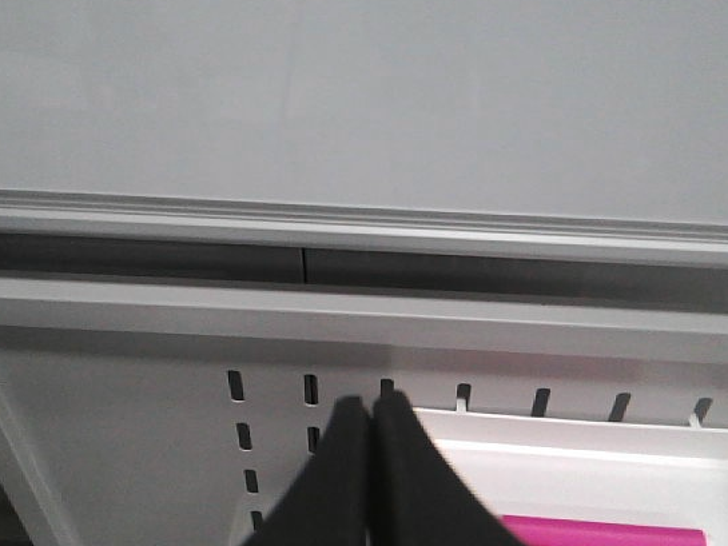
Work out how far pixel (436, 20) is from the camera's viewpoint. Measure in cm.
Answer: Looks like 21.7 centimeters.
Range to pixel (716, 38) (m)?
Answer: Estimated at 0.213 meters.
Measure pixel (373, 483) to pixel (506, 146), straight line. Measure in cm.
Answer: I'd say 17.7 centimeters.
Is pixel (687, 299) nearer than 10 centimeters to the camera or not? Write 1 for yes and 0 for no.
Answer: 0
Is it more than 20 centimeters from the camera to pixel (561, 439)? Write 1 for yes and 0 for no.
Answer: 1
